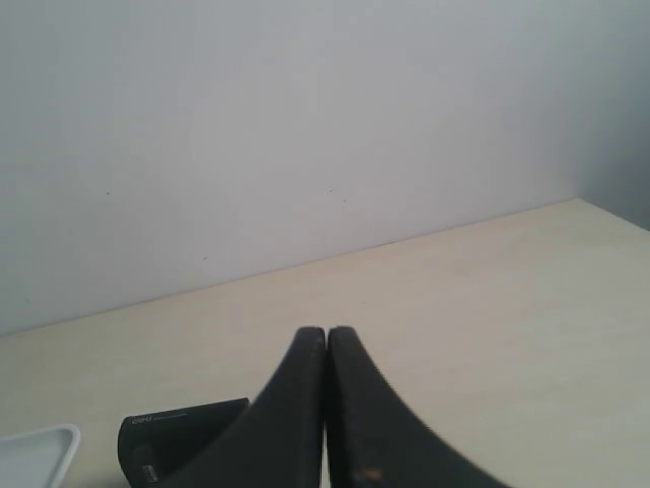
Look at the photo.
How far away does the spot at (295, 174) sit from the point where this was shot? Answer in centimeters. ~66.2 cm
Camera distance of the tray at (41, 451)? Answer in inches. ~18.3 in
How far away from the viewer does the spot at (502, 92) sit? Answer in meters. ~0.651 m
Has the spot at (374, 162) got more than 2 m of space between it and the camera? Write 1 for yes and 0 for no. 0
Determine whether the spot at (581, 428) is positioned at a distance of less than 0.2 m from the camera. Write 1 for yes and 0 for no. 0
